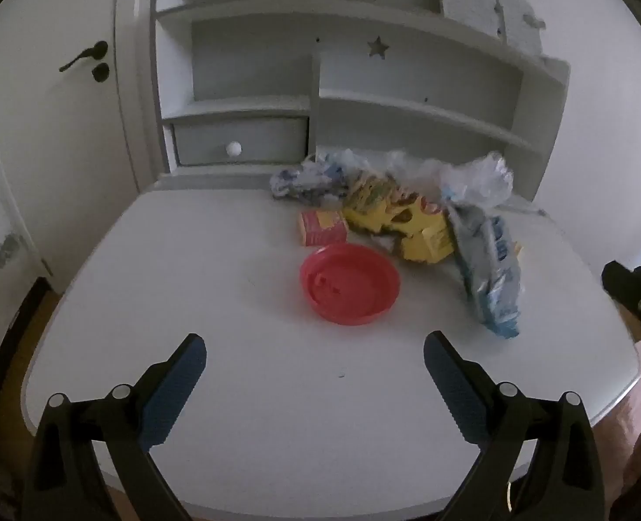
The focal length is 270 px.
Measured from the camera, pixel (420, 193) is 11.5 inches away.
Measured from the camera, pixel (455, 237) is 10.2 inches away.
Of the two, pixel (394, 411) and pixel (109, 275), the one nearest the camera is pixel (394, 411).
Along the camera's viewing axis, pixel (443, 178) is 11.0 inches out.
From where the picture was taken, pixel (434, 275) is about 10.8 inches away.
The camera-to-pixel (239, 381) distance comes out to 7.1 inches.
